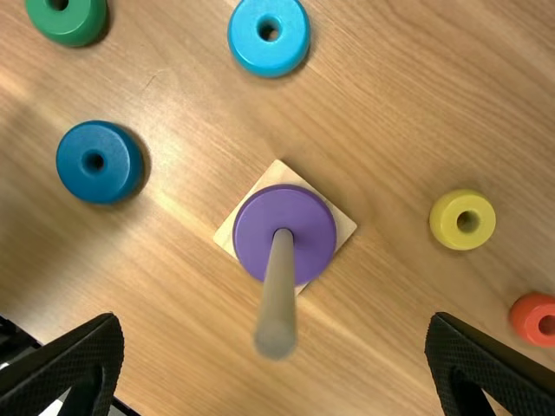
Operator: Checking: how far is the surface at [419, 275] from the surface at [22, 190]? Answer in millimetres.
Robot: Roughly 352 millimetres.
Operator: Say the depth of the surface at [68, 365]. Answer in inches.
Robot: 3.0 inches.
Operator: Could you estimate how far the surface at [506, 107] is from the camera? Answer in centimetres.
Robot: Roughly 26.8 centimetres.
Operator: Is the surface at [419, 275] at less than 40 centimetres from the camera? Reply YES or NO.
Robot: YES
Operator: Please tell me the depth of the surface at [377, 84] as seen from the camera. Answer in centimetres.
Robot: 26.9 centimetres from the camera.
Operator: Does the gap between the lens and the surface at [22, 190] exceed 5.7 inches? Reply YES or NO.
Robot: YES
